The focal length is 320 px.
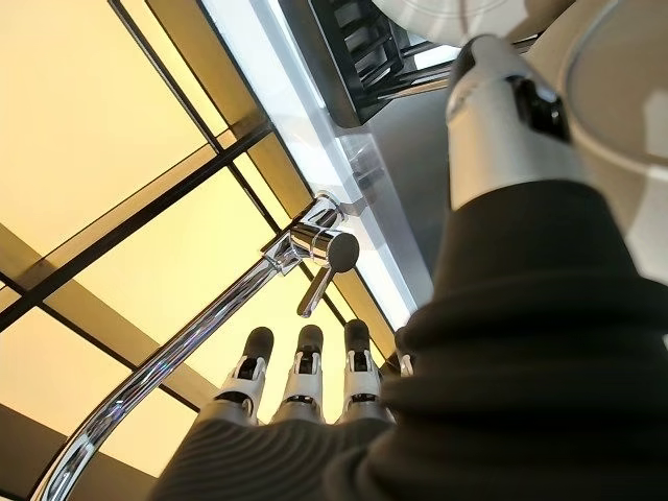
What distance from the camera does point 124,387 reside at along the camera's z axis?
0.306m

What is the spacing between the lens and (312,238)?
343 mm

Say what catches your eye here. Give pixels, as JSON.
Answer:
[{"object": "plate", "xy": [616, 137]}]
